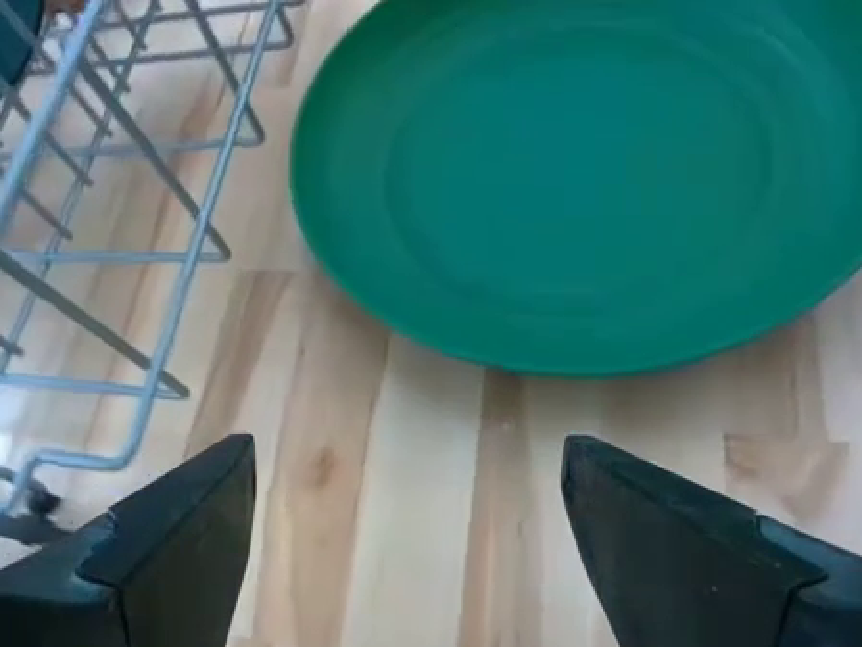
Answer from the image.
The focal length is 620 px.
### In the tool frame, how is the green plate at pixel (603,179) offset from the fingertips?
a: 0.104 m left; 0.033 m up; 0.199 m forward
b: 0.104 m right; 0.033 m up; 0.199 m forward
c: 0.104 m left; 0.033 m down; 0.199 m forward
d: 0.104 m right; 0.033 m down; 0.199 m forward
b

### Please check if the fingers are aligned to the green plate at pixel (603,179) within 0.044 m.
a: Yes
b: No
b

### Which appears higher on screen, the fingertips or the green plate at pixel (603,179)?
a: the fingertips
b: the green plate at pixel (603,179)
b

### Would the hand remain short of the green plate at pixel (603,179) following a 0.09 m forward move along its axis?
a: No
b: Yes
b

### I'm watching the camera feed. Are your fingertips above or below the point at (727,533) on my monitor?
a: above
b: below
a

